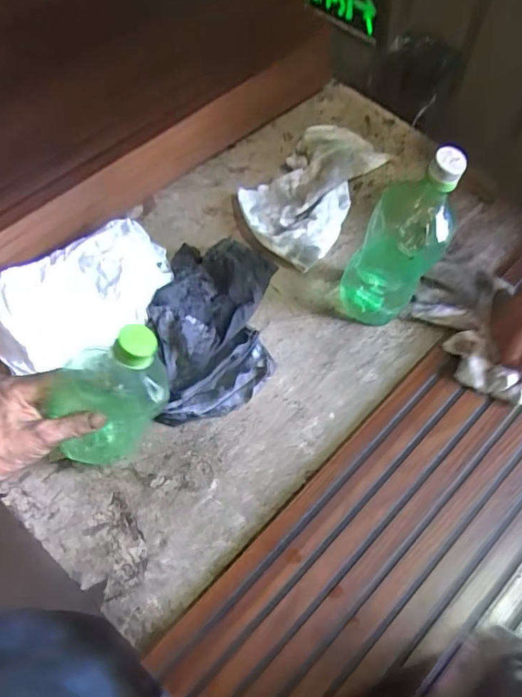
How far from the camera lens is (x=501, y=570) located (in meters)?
0.43

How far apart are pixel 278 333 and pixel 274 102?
36.4 cm

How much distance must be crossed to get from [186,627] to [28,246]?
0.50 m

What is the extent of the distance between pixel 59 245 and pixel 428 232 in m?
0.45

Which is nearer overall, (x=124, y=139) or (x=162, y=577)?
(x=162, y=577)

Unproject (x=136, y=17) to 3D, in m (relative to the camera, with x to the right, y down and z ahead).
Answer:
(-0.152, -0.380, 0.725)

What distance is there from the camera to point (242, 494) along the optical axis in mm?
501

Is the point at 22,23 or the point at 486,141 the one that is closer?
the point at 22,23

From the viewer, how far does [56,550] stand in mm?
473

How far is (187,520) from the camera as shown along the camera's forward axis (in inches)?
19.19

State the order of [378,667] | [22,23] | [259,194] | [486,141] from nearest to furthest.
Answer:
[378,667]
[259,194]
[22,23]
[486,141]

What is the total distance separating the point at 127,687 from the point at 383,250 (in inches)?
21.39

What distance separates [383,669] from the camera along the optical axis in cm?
38.5

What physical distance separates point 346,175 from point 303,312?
221 mm

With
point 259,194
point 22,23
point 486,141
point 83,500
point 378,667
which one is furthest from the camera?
point 486,141

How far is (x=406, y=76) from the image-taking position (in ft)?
4.82

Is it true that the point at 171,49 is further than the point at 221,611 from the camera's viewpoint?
Yes

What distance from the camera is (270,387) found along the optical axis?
1.901 ft

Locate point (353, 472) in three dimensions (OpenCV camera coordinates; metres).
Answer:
(0.102, 0.142, 0.498)

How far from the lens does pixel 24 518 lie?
1.621 feet

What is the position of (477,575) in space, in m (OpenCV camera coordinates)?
(0.224, 0.233, 0.432)

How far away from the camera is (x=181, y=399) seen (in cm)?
53.4

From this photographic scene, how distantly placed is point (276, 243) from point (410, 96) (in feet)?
3.45
